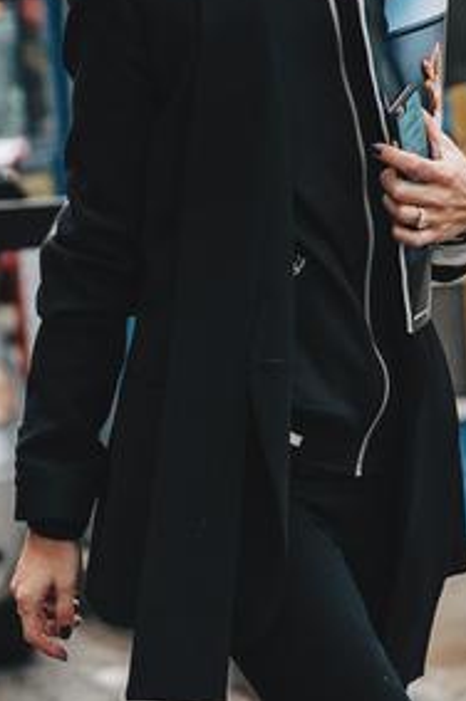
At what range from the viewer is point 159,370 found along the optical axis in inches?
127

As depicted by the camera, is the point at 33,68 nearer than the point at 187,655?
No

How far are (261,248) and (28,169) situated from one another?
8187mm

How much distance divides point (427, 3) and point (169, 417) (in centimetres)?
53

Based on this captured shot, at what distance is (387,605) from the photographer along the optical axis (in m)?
3.35

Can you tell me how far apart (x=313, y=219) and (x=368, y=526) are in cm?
34

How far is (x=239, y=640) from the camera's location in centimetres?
324

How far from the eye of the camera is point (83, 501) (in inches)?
130

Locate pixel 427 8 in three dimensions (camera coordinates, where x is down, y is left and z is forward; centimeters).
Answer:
(-37, -21, 331)

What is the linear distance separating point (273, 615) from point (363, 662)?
10 cm

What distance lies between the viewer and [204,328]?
3.18m

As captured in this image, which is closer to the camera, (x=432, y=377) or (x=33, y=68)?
(x=432, y=377)

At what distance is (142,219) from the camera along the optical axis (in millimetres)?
3287

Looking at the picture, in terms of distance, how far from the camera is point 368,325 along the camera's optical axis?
3.27 m

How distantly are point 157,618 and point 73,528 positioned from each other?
6.7 inches

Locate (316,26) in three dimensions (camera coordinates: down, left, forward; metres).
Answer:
(-0.34, -0.09, 3.25)

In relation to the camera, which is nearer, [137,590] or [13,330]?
[137,590]

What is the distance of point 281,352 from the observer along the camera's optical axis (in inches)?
125

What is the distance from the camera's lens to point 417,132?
328cm

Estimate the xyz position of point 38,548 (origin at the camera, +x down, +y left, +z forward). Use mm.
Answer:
(213, 209, 3335)

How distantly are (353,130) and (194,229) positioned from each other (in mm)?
208
